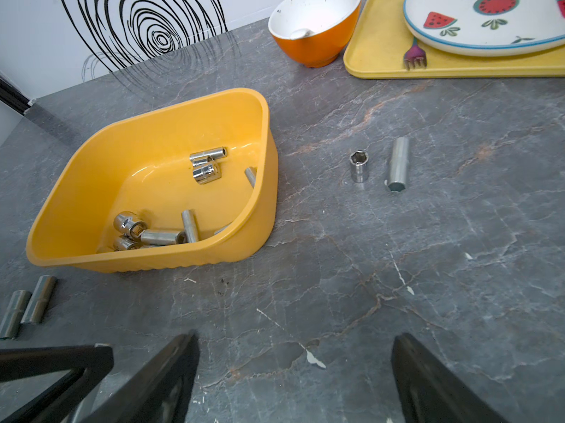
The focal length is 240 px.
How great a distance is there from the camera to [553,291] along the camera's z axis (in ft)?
0.471

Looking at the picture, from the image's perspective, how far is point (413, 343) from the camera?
83 millimetres

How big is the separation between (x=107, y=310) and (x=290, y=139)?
260 mm

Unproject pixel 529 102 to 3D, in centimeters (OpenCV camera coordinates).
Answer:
(22.6, -9.3, 20.5)

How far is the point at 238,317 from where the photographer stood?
0.672 ft

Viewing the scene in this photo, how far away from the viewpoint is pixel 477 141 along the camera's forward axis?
205mm

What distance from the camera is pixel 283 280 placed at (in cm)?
20.6

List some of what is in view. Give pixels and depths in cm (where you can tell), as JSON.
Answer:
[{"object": "yellow-orange storage box", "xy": [182, 262]}, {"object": "short socket", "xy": [358, 166], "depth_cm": 20.7}]

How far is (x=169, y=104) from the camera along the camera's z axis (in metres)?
0.409

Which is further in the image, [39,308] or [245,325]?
[39,308]

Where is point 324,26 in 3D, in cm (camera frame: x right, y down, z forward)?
(6.1, -24.7, 33.5)

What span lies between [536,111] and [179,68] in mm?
523

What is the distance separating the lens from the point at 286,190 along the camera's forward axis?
0.249 m

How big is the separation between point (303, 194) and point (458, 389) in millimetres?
189

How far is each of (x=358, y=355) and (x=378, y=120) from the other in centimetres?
21.2

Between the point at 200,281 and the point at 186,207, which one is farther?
the point at 186,207

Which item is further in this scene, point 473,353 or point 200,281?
point 200,281

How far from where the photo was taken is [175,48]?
0.529 meters
